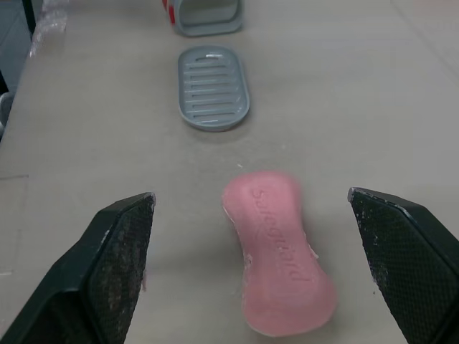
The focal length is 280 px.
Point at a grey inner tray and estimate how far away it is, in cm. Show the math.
Position in the image: (214, 102)
Edges: (179, 89), (246, 87)
Size in pixels = √((246 − 179)² + (89 − 87)²) = 67 px
True size ≈ 5.6 cm
Depth = focal length × true size ÷ size in pixels = 280 × 5.6 ÷ 67 = 23.4 cm
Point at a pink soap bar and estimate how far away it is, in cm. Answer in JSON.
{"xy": [289, 297], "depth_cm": 13.5}
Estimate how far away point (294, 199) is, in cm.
16.7
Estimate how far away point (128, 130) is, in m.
0.212
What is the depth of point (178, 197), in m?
0.184
